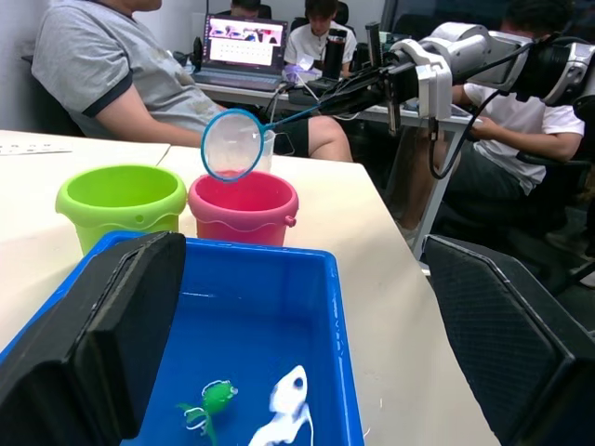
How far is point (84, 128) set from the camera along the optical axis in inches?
34.85

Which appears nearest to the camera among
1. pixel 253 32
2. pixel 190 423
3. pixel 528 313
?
pixel 528 313

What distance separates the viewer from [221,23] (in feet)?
3.928

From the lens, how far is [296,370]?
0.902 ft

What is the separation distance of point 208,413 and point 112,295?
0.208 metres

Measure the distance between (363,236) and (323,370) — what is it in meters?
0.286

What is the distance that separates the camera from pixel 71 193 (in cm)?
35.2

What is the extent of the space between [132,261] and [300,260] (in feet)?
0.789

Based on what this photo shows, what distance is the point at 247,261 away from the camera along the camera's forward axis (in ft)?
1.021

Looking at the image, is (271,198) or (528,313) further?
(271,198)

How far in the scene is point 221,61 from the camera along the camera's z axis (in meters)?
1.233

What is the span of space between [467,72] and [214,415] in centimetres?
39.3

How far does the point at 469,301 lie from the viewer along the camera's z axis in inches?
3.04

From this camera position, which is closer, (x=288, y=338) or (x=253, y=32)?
(x=288, y=338)

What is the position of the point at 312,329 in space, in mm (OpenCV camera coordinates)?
(16, 90, 304)

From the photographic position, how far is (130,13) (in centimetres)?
93.4

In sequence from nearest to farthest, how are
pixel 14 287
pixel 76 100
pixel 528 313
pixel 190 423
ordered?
pixel 528 313
pixel 190 423
pixel 14 287
pixel 76 100

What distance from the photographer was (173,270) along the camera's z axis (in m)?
0.087

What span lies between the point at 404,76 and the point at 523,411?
0.347 meters

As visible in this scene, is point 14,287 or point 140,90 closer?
point 14,287

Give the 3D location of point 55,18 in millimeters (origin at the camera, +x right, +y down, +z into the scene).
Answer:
(-516, -441, 789)

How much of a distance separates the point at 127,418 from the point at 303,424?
0.201m

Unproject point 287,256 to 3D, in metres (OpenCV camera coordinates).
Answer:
(-0.005, 0.030, 0.307)
